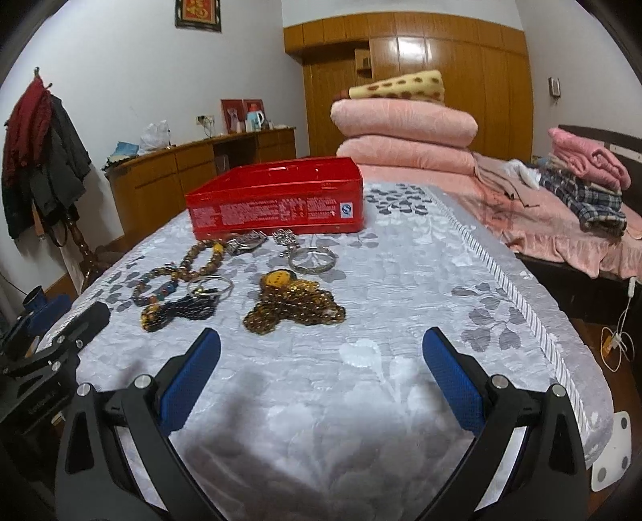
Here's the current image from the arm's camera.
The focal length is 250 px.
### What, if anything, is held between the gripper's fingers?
The gripper is not holding anything.

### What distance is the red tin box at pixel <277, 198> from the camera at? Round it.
The distance from the camera to the red tin box at pixel <277, 198> is 29 cm.

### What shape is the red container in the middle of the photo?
It is rectangular.

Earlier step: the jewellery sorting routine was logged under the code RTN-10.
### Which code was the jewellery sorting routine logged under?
It was logged under RTN-10.

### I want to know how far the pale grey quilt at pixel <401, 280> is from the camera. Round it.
The distance from the camera to the pale grey quilt at pixel <401, 280> is 22 cm.

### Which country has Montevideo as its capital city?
Uruguay

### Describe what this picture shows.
A gripper's fingers reach over a pale floral-patterned cover with bracelets, beads and a red box on it, in a bedroom with folded pink bedding behind.

